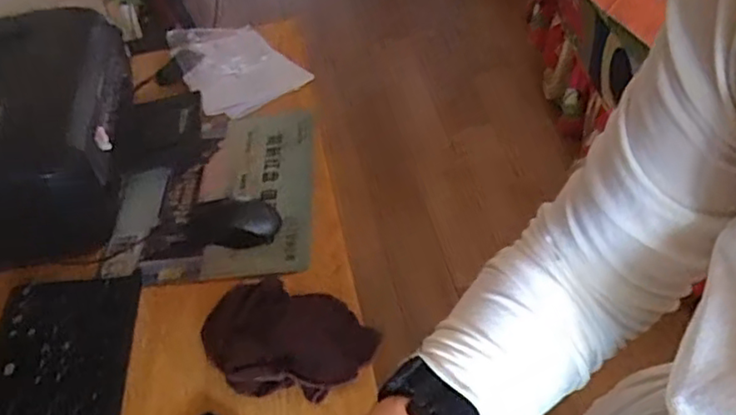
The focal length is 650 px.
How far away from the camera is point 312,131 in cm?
89.9

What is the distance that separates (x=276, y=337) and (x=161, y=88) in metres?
0.55

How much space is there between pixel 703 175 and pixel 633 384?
0.678 ft

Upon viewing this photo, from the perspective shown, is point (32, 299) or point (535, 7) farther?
point (535, 7)

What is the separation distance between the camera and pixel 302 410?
60.6cm

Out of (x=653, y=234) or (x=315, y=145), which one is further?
(x=315, y=145)

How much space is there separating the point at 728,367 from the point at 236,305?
48.6 centimetres

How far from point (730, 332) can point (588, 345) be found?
10.2 centimetres

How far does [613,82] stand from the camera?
5.308 feet

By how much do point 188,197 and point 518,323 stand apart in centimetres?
60.0

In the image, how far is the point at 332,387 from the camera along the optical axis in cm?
61.6

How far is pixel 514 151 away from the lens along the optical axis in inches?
83.07

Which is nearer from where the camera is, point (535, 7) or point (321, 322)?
point (321, 322)

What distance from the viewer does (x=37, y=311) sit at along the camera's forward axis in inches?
26.72

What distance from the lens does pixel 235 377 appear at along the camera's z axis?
0.61 m

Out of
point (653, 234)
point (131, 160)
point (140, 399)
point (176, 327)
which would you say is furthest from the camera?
point (131, 160)

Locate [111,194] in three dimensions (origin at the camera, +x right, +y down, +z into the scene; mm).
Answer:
(-321, -16, 818)

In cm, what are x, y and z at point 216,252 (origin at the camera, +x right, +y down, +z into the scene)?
(-17.7, 5.3, 75.9)

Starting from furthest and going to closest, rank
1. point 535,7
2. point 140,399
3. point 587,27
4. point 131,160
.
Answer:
point 535,7 > point 587,27 > point 131,160 > point 140,399

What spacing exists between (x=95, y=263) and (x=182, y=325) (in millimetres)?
163

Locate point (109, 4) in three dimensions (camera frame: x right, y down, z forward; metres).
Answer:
(-0.514, -0.403, 1.294)

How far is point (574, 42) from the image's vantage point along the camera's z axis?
70.74 inches

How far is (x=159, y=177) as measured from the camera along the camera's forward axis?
2.831 feet
